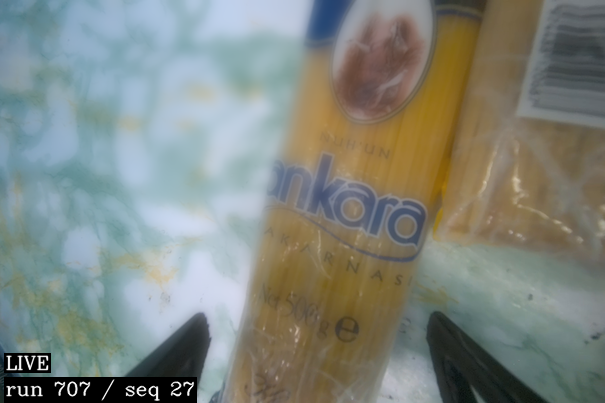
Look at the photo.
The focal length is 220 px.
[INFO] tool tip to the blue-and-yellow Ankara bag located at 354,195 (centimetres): 5.3
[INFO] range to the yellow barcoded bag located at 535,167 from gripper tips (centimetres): 9.3
